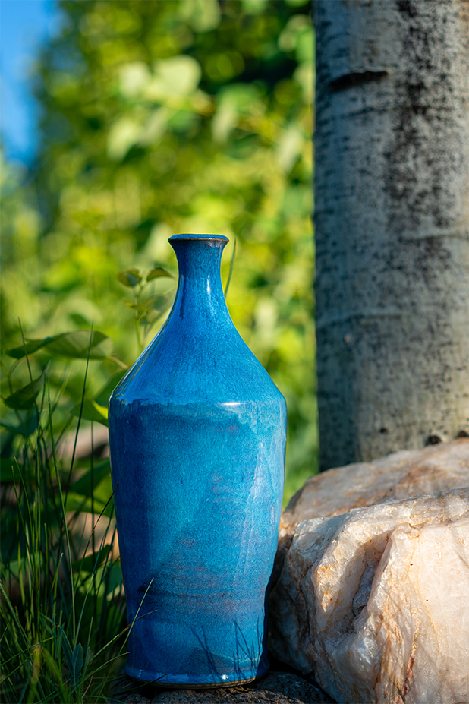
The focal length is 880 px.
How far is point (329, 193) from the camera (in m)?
0.66
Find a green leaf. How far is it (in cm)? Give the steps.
Location: (68, 345)
Opposite edges: (7, 350), (111, 343)
Apparent size = sqrt((111 - 7)^2 + (350 - 343)^2) = 104 px
Real size ≈ 7.1 cm
Depth = focal length * real size / apparent size = 880 * 7.1 / 104 = 60.1 cm
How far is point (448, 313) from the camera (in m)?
0.64
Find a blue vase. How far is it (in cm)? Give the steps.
Location: (197, 487)
Opposite edges: (197, 235), (197, 684)
Apparent size = 684 - 235 = 449 px
Real size ≈ 25.3 cm
Depth = focal length * real size / apparent size = 880 * 25.3 / 449 = 49.6 cm
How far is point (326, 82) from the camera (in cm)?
66.1
